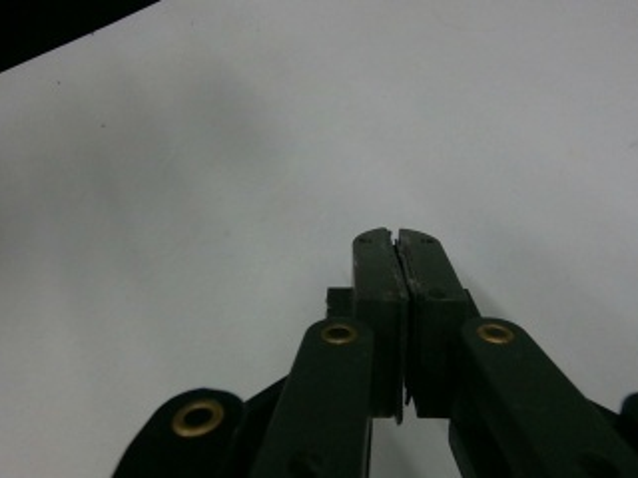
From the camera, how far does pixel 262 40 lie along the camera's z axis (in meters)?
0.21

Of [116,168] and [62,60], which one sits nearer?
[116,168]

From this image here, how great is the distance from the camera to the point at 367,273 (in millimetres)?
85

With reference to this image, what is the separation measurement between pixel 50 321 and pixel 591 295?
16.8cm

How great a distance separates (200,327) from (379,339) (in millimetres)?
76

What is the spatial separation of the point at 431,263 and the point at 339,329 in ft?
0.09

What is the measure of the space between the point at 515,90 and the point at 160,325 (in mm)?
148

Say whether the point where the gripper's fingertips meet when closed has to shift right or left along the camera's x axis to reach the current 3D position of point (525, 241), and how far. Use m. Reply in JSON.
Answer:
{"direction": "right", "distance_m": 0.042}

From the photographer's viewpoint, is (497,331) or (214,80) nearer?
(497,331)

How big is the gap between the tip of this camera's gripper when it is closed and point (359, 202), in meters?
0.04

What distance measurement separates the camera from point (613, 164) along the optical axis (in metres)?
0.13

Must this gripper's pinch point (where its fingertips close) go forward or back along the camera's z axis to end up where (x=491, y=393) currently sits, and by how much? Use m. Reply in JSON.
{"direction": "back", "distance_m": 0.055}

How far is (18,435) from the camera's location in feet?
0.43

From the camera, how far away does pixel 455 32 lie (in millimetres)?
181

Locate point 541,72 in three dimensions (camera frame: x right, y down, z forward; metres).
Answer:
(0.084, -0.063, 0.156)

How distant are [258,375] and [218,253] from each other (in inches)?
1.80

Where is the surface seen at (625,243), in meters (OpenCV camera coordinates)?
(0.086, 0.001, 0.114)

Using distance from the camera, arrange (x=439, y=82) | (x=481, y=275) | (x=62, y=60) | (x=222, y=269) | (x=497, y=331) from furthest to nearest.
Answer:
1. (x=62, y=60)
2. (x=439, y=82)
3. (x=222, y=269)
4. (x=481, y=275)
5. (x=497, y=331)

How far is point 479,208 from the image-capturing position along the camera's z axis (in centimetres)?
13.2

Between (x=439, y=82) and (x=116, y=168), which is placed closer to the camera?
(x=439, y=82)

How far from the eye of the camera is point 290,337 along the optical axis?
0.13 meters

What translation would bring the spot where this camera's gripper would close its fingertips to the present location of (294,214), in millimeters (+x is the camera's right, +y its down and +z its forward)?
(-27, -15, 39)

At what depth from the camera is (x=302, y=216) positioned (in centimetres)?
14.9

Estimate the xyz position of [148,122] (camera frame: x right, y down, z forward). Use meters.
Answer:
(-0.075, -0.052, 0.199)

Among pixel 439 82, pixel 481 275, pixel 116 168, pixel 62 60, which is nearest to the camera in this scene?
pixel 481 275

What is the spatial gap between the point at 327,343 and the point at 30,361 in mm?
124

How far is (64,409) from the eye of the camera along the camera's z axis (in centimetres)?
13.3
